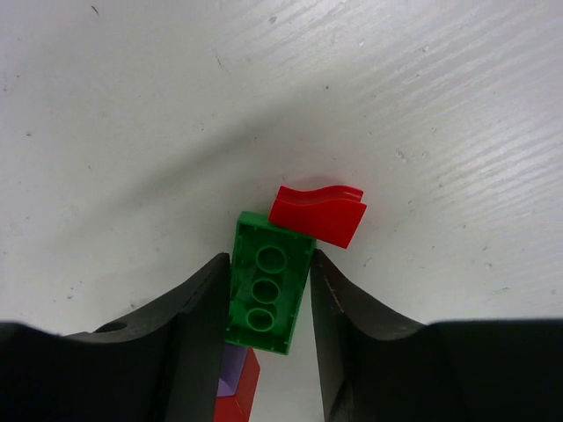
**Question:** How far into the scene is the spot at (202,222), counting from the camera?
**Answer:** Around 15.1 cm.

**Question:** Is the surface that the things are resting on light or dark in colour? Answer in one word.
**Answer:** Light

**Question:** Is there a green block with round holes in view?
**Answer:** Yes, between the gripper's fingers.

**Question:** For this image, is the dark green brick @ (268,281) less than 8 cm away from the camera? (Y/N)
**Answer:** N.

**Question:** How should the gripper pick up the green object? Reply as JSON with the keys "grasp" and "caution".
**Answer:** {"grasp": "close the fingers on its two long sides", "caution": "avoid knocking the red pieces next to it"}

